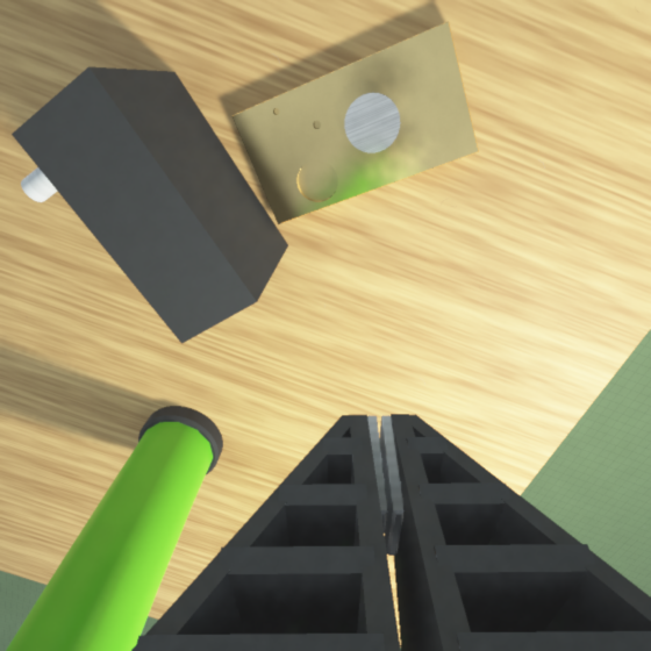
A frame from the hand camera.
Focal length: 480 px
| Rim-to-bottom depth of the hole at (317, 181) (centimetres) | 0.6 |
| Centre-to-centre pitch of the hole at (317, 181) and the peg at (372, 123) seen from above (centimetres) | 6.0 |
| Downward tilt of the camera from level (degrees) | 62 |
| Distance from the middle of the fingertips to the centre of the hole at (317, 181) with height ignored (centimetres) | 4.9 |
